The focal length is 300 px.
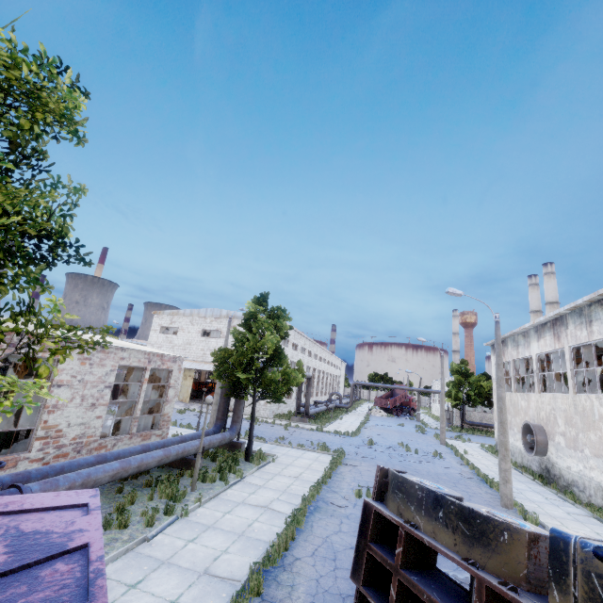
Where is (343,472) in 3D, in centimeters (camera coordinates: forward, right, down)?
(1611, 224, 914)

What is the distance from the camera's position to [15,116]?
18.9ft

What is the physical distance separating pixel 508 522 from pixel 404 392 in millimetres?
58076

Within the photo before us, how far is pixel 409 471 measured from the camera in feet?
58.5

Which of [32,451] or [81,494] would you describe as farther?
[32,451]

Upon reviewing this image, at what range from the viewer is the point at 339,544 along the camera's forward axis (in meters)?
8.82

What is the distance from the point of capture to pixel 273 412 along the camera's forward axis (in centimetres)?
3534

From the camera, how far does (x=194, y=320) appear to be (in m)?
39.8

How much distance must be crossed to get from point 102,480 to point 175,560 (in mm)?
3501

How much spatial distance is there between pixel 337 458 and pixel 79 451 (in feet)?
42.3

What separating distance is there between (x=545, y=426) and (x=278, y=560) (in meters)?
19.8

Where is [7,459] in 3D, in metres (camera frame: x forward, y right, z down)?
(9.49, -9.27, 4.97)

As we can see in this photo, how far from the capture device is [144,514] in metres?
9.09

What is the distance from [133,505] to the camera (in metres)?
9.73

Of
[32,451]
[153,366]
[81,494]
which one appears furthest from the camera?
[153,366]

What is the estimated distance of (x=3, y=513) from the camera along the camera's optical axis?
2.52 meters

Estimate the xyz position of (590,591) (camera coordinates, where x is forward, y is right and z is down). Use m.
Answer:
(3.29, 3.15, 3.16)

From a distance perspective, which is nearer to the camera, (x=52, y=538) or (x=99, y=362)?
(x=52, y=538)

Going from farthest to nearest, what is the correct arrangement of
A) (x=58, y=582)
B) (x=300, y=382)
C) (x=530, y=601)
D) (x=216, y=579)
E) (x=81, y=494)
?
(x=300, y=382), (x=216, y=579), (x=530, y=601), (x=81, y=494), (x=58, y=582)

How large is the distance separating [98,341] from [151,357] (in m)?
11.4

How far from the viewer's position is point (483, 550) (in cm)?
432

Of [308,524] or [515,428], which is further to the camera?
[515,428]

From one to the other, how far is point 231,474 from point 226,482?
4.99ft
